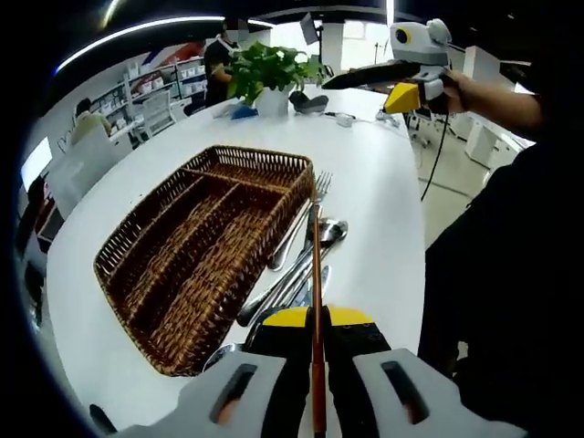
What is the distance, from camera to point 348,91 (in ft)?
4.048

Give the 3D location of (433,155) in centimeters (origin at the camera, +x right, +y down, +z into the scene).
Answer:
(169.0, -93.7, 211.0)

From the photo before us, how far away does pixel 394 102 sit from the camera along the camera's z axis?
13.8 cm

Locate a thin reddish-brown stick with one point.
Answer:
[316, 265]

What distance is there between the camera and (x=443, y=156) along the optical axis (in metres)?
2.141

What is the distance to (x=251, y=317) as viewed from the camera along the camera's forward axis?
0.603ft

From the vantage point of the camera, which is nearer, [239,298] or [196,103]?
[239,298]

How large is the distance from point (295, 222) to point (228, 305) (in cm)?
15.3

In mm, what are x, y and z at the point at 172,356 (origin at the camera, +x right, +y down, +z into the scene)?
(-153, 147, 134)

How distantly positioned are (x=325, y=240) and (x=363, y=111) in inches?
30.58

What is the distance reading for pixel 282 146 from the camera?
0.461 meters

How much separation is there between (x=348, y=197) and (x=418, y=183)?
0.178 meters

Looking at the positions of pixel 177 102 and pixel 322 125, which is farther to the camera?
pixel 177 102

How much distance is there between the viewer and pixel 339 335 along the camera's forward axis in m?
0.072

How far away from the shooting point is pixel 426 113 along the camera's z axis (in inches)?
74.42

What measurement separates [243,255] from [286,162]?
0.207 metres

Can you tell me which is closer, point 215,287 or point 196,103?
point 215,287

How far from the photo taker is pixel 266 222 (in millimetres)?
211
